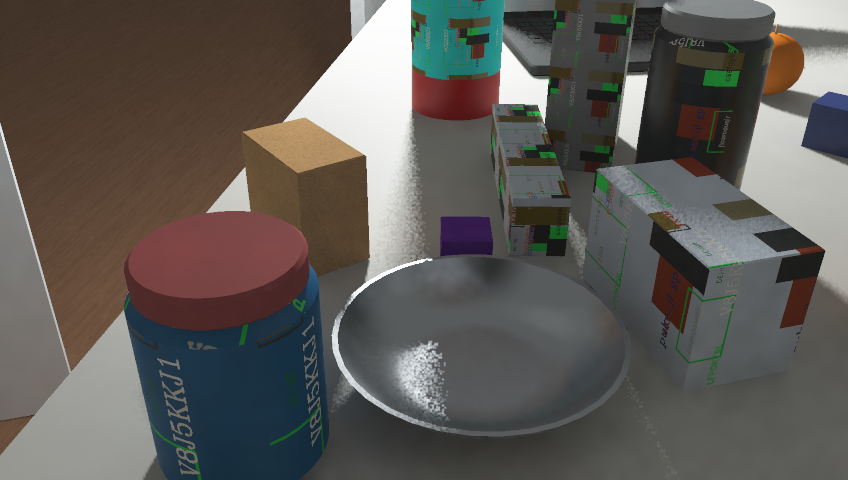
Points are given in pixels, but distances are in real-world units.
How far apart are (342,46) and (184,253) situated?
362.0 centimetres

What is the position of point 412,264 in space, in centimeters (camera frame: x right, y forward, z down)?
(-0.7, 46.7, 1.5)

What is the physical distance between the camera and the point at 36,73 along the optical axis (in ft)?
11.207

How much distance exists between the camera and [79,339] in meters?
1.768

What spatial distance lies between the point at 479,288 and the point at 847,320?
222 mm

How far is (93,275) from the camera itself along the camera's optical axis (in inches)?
78.76

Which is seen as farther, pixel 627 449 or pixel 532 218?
pixel 532 218

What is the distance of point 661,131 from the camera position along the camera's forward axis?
52.8 cm

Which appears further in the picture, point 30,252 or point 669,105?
point 30,252

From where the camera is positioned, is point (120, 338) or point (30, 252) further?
point (30, 252)

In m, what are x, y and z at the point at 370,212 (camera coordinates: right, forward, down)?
(-0.040, 0.584, -0.021)

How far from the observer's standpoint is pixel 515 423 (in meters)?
0.380

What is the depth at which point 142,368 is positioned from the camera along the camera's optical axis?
318 millimetres

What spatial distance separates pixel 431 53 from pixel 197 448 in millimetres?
487

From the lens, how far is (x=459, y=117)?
0.746 meters

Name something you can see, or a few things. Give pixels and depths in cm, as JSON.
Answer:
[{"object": "box", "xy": [311, 189], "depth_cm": 47.4}]

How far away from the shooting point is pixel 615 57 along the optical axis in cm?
59.5

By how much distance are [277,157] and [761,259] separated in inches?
11.13
